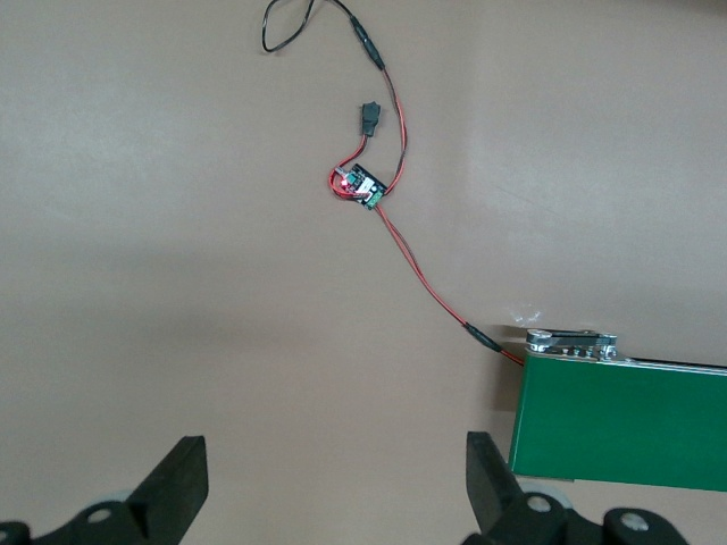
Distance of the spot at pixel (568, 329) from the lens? 57.7 cm
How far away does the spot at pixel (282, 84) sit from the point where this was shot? 52.3 cm
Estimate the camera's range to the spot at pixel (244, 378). 57.5 cm
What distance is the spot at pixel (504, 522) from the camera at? 10.0 cm
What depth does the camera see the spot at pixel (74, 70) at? 51.4 cm
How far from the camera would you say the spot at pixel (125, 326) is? 56.0 cm
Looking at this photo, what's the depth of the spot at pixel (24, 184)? 53.1 cm
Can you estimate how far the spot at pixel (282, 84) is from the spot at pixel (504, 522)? 52.8 cm
